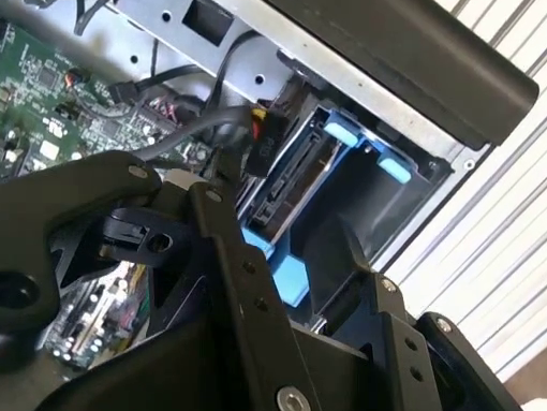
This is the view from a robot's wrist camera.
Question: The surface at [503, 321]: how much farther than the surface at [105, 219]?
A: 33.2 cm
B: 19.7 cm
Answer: A: 33.2 cm

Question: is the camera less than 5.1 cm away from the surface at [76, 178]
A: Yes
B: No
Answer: B: No

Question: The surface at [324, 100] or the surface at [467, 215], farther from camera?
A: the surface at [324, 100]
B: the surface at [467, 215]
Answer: B: the surface at [467, 215]

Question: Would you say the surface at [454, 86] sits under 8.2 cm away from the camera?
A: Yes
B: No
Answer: B: No

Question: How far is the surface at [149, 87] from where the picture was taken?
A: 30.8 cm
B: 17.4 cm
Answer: A: 30.8 cm

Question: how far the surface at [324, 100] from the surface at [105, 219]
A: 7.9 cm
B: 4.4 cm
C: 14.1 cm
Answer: C: 14.1 cm

